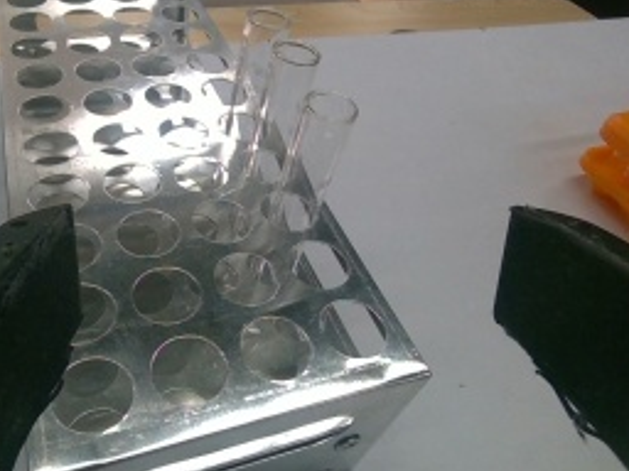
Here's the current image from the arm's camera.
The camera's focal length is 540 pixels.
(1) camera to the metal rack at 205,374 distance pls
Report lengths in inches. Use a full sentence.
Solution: The distance between the lens and the metal rack at 205,374 is 5.2 inches.
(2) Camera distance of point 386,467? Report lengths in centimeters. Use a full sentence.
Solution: Relative to the camera, point 386,467 sits at a depth of 20.4 centimeters.
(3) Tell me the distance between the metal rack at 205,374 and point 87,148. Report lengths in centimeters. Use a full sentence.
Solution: Point 87,148 lies at a distance from the metal rack at 205,374 of about 9.5 centimeters.
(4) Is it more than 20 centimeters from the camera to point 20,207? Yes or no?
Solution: no
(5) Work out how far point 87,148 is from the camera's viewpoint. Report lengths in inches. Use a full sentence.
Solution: Relative to the camera, point 87,148 sits at a depth of 7.0 inches.
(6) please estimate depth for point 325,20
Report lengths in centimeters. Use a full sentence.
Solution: In this image, the depth of point 325,20 is roughly 49.5 centimeters.
